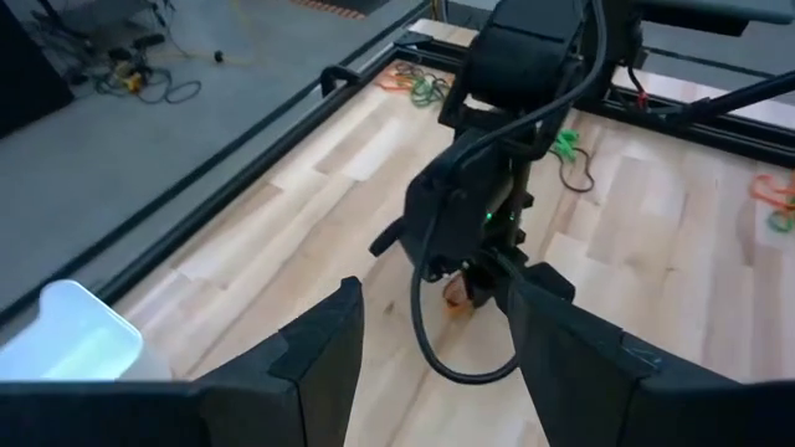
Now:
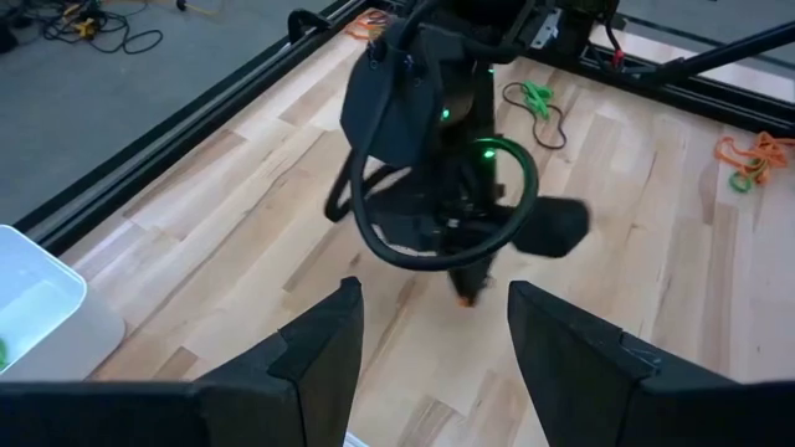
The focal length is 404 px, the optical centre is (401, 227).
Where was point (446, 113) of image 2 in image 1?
moved
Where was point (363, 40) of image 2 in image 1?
[392, 90]
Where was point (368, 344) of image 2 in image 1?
[404, 394]
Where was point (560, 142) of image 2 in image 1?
[588, 184]
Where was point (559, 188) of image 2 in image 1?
[588, 231]
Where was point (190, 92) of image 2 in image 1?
[225, 137]
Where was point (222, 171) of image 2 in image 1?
[262, 222]
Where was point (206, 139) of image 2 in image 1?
[246, 191]
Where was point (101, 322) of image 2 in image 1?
[152, 373]
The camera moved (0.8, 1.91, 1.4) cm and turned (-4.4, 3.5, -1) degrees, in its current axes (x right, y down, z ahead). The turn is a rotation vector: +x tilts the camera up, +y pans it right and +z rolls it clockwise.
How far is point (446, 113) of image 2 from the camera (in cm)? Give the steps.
Match in image 1: it moved, so can't triangulate
Depth by eye: about 22.9 cm
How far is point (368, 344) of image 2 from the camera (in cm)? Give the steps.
Match in image 1: (404, 394)
Lens distortion: small
Without the rotation = (404, 394) rotated by (4.4, -3.5, 1) degrees = (377, 359)
Shift in y = 359 - 344 = 15 px
Pixels from centre = 359 - 227 = 132 px
Depth = (focal length * move down - pixels from centre * move ahead) / shift = (404 * 1.91 - 132 * 1.4) / 15 = (771.64 - 184.8) / 15 = 586.84 / 15 = 39.1 cm
